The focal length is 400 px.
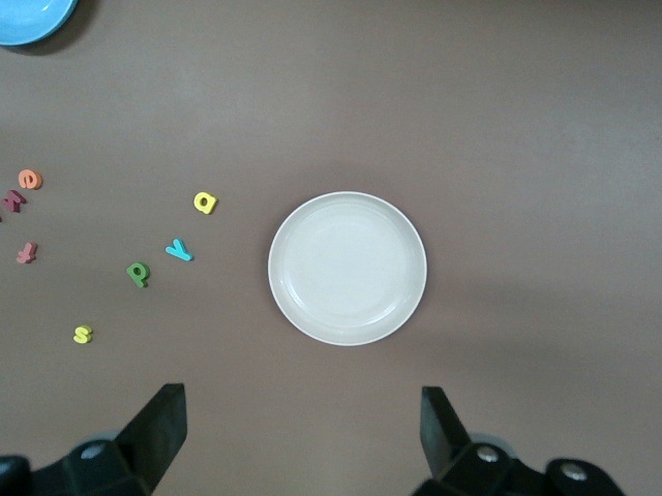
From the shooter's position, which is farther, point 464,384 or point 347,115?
point 464,384

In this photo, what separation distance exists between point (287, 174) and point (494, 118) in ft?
0.868

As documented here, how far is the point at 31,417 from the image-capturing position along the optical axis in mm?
604

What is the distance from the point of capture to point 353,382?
0.557 metres

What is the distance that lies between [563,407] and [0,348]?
0.810 meters

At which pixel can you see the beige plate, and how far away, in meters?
(348, 268), 0.524 meters

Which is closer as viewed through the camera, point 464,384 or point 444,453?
point 444,453

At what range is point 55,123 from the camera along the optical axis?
0.522 m

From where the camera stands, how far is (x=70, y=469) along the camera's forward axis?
0.324ft

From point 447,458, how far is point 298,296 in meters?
0.424

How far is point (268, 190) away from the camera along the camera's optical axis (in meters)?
0.518

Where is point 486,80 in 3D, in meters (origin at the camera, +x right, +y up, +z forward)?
(0.183, 0.203, 0.476)

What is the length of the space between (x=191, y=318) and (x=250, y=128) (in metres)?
0.272

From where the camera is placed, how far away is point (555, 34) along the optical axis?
463 millimetres

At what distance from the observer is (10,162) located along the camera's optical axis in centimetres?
53.6

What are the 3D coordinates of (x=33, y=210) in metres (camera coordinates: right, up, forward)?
(-0.413, 0.054, 0.546)

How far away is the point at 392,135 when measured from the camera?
49.6 cm

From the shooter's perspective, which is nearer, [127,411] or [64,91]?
[64,91]
